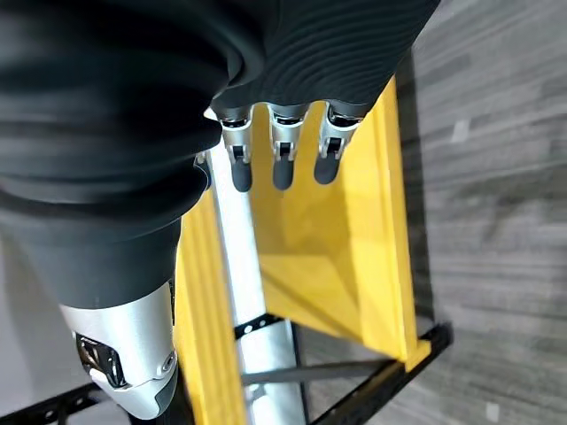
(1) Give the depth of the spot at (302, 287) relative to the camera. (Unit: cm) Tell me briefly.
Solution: Its depth is about 63.1 cm.
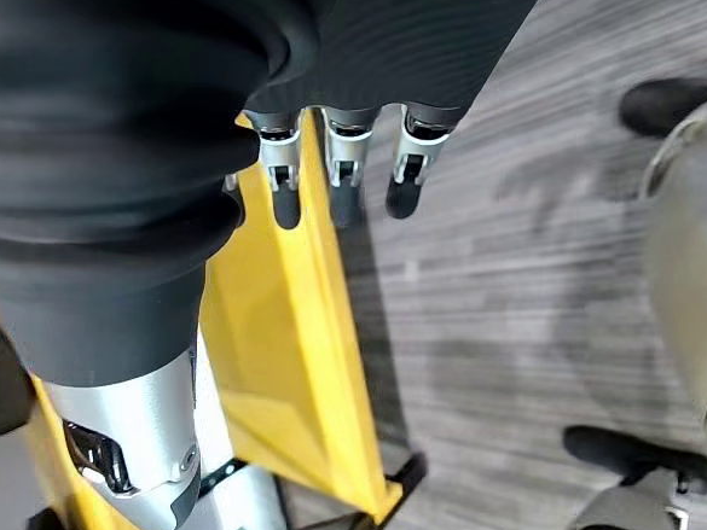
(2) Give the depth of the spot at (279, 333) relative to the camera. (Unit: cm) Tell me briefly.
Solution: Its depth is about 65.0 cm.
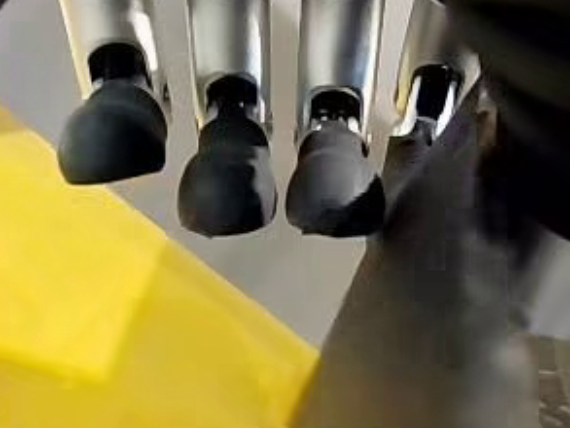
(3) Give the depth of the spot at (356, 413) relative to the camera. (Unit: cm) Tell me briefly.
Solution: Its depth is about 7.6 cm.
